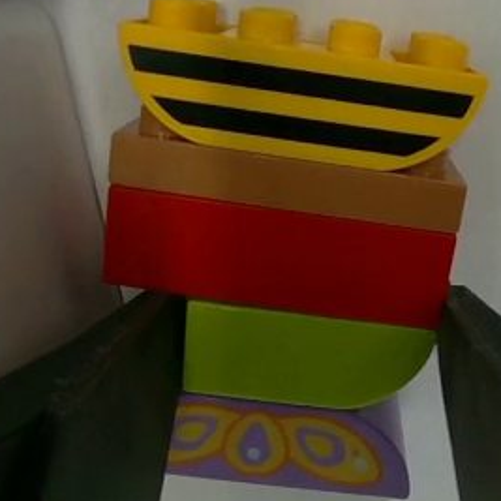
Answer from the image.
At full length, the green block at 246,351 measures close to 4.3 centimetres.
